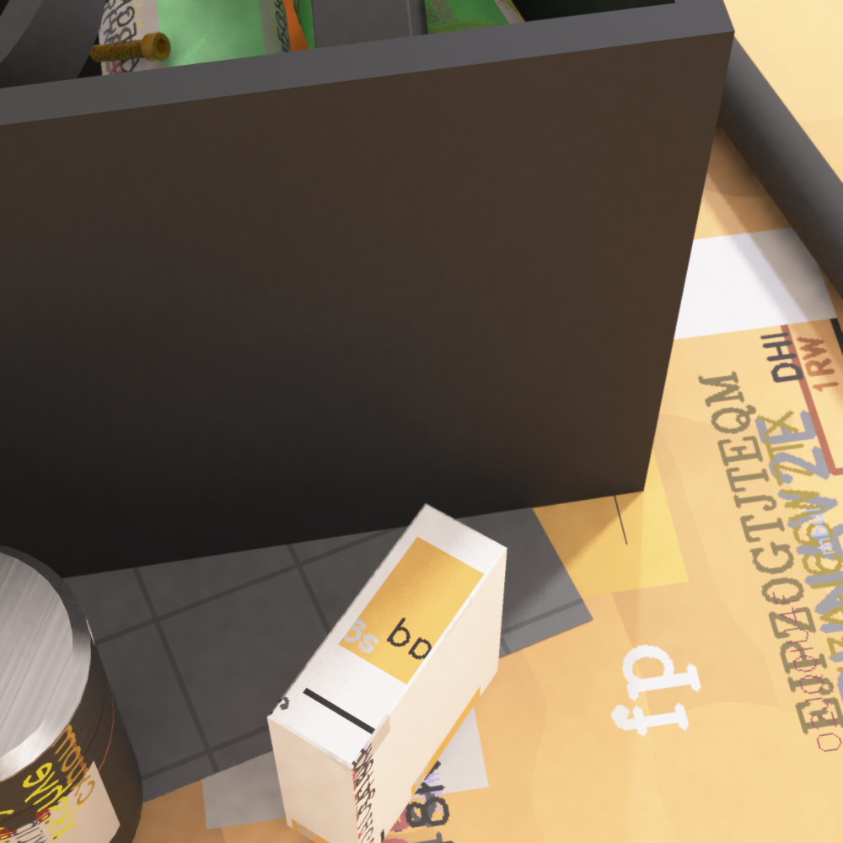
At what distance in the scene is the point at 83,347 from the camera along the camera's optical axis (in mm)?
495

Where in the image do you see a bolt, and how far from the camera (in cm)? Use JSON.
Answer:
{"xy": [134, 49], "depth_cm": 58.1}

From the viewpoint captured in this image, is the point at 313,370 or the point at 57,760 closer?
the point at 57,760

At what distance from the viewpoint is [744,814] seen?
0.553 meters

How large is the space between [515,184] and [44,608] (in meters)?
0.169

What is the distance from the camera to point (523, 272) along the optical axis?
501mm

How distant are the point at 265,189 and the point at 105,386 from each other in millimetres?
93

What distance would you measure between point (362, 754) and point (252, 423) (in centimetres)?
11.6

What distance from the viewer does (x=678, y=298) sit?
524 mm

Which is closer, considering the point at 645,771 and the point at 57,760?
the point at 57,760

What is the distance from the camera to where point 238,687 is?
0.577 metres

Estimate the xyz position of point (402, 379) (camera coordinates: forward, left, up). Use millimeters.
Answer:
(535, 6, 13)

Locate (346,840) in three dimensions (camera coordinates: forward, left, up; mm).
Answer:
(525, 22, -125)

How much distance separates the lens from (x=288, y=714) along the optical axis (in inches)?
18.93

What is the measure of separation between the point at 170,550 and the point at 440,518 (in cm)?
12.2

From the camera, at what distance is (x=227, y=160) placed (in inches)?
17.37

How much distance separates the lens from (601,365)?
1.795 feet
